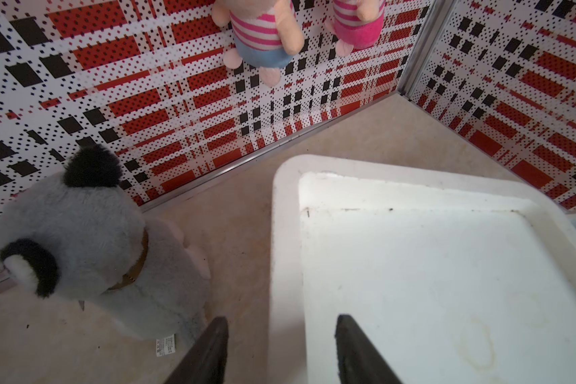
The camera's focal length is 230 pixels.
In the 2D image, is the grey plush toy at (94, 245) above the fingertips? Yes.
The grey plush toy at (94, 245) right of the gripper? no
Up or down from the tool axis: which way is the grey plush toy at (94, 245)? Down.
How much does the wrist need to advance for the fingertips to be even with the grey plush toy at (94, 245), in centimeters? Roughly 10.0 centimeters.
